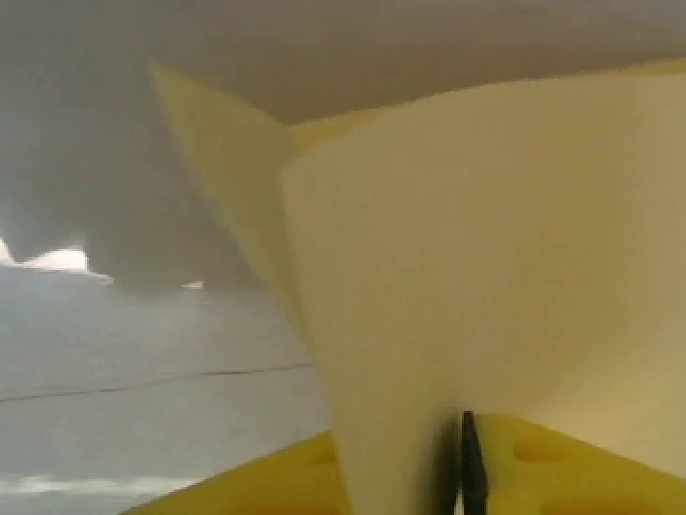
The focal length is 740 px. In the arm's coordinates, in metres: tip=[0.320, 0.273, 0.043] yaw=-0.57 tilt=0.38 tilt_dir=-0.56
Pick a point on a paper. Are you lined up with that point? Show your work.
Paper: pixel (502, 248)
Spot straight below the gripper: (440, 449)
Error right in the picture ~ 0.020 m
Error up in the picture ~ 0.011 m
Picture right, in the arm's axes = (cos(yaw), sin(yaw)) = (cos(-0.57), sin(-0.57)) = (0.842, -0.540)
Picture up, in the arm's axes = (-sin(yaw), cos(yaw)) = (0.540, 0.842)
Move = error right * picture right + error up * picture up = 0.020 * (0.842, -0.540) + 0.011 * (0.540, 0.842) = (0.023, -0.002) m
New position = tip + move = (0.320, 0.273) + (0.023, -0.002) = (0.343, 0.271) m
Length of the move = sqrt(0.023**2 + (-0.002)**2) = 0.023 m
Lined up (within 0.02 m)? 0.023 >= 0.02, so no
